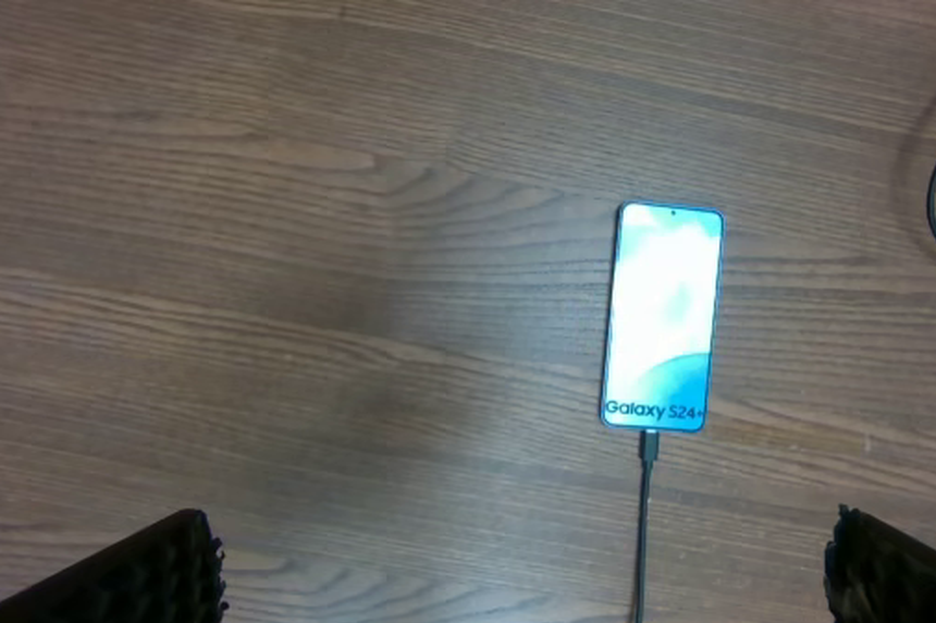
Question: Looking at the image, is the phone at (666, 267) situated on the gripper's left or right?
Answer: It's right for the phone at (666, 267).

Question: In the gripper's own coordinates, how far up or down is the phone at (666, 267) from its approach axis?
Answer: The gripper should go 7.1 cm down.

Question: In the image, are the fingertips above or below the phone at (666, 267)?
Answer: The fingertips appear below the phone at (666, 267) in the image.

